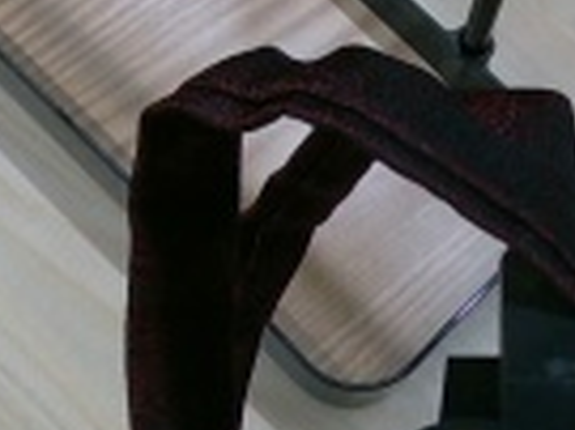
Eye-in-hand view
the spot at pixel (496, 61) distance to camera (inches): 11.9
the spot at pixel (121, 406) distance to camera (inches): 10.1
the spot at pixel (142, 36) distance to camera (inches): 11.4
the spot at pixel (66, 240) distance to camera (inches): 10.8
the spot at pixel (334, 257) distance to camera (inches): 10.4
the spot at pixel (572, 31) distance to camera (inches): 12.1
